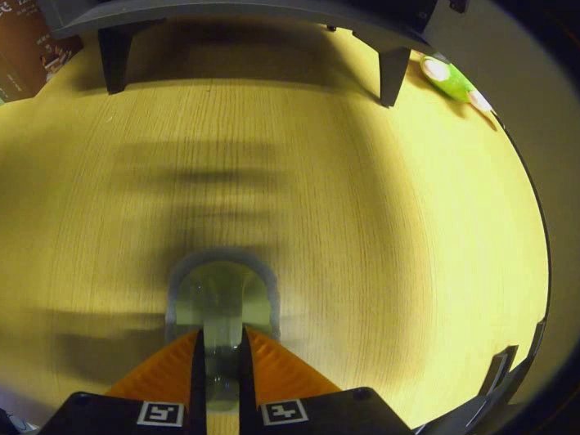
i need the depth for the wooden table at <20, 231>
The depth is 13.9 cm.

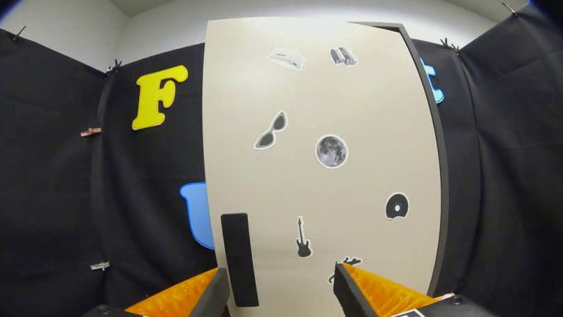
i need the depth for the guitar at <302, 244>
The depth is 23.8 cm.

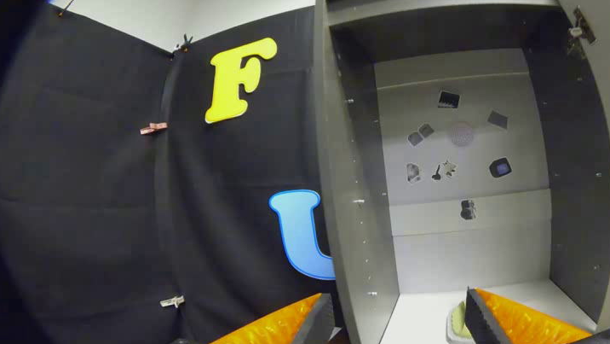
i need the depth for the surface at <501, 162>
The depth is 44.5 cm.

